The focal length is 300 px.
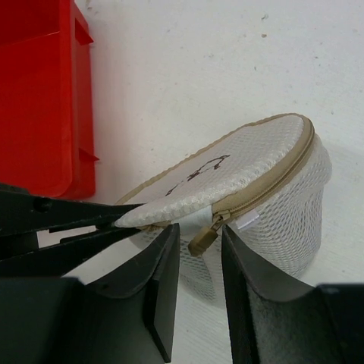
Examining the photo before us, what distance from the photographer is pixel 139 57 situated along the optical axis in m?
0.409

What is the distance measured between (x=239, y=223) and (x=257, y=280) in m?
0.076

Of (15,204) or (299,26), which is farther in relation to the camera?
(299,26)

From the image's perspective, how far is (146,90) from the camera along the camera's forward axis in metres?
0.394

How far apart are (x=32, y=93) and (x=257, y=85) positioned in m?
0.312

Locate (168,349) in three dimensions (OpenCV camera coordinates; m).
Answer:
(-0.004, 0.055, 0.098)

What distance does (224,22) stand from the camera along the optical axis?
391 millimetres

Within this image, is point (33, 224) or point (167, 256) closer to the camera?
point (167, 256)

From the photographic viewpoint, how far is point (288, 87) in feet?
1.148

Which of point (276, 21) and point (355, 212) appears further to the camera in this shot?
point (276, 21)

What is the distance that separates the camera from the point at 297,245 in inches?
7.86

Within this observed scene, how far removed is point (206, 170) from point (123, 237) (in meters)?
0.070

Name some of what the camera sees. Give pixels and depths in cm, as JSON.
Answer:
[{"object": "red tray", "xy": [13, 91], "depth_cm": 44.2}]

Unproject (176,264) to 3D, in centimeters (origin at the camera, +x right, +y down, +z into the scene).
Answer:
(-0.2, 3.4, 12.4)

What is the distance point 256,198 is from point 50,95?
1.236 ft

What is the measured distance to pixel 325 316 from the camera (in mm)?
31

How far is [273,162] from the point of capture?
15.6 centimetres

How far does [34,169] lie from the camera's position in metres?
0.404
